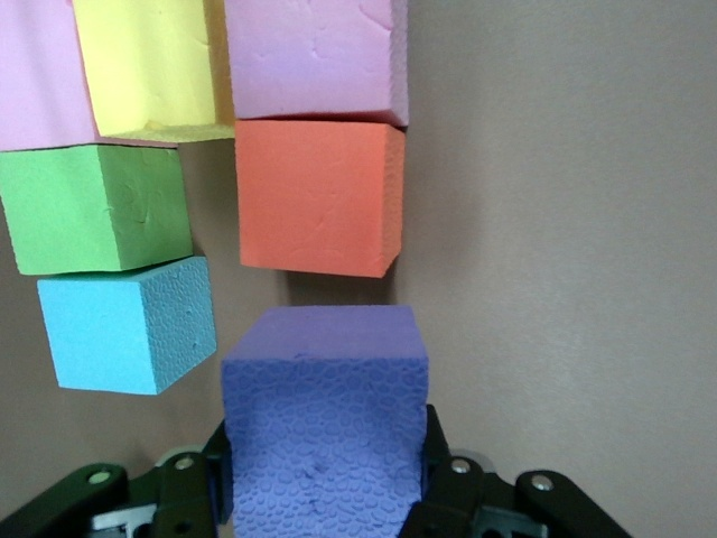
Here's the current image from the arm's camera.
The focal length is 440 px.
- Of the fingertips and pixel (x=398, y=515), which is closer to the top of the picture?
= The fingertips.
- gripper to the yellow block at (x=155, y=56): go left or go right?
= left
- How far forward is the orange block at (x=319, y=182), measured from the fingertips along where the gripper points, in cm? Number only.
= 1.3
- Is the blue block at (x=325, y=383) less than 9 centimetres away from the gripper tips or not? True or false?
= True.
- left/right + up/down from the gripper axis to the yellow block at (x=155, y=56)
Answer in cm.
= 7.2 to the left, 14.8 up
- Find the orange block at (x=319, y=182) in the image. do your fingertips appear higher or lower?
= Lower.
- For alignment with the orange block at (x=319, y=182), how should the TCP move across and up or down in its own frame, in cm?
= 0.6 to the left, 9.7 up
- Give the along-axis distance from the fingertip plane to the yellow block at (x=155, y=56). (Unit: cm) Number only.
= 2.1
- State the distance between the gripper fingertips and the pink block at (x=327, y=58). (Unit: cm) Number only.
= 14.1
